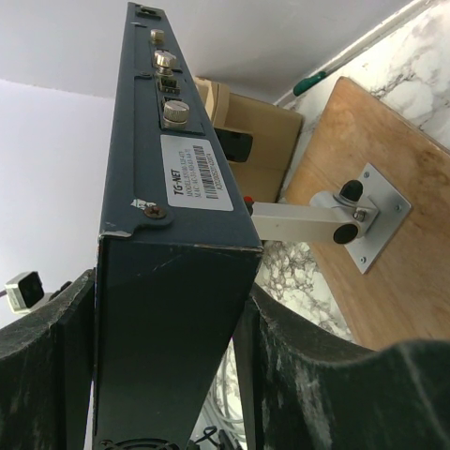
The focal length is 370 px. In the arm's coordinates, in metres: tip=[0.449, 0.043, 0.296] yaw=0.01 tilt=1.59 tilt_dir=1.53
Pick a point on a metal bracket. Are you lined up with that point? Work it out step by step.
Metal bracket: pixel (393, 206)
Where the gripper would land, going straight down: right of the picture
Gap right in the picture ~ -0.088 m
Gap up in the picture ~ 0.205 m
Picture right, in the arm's axes = (cos(yaw), sin(yaw)) = (cos(0.01), sin(0.01)) = (1.000, 0.010)
Picture up, in the arm's axes = (-sin(yaw), cos(yaw)) = (-0.010, 1.000)
Move = gap right * picture right + gap up * picture up = -0.088 * (1.000, 0.010) + 0.205 * (-0.010, 1.000) = (-0.090, 0.204) m
Target = tip + move = (0.449, 0.043) + (-0.090, 0.204) = (0.359, 0.247) m
Distance to move = sqrt((-0.090)**2 + 0.204**2) = 0.223 m
Lined up (within 0.02 m)? 0.223 >= 0.02, so no
